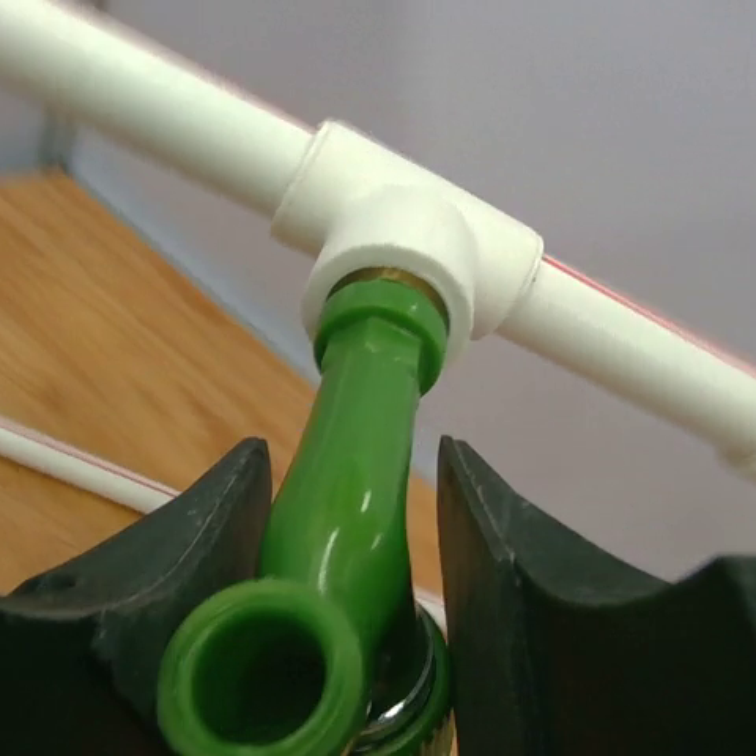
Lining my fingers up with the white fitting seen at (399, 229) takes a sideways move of 0.016 meters to the right.
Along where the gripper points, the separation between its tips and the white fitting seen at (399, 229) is 0.034 meters.
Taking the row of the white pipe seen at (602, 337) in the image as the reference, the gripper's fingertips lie below it.
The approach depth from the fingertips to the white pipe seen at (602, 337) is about 0.041 meters.
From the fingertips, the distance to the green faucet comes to 0.071 meters.
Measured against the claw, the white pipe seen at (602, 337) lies right.
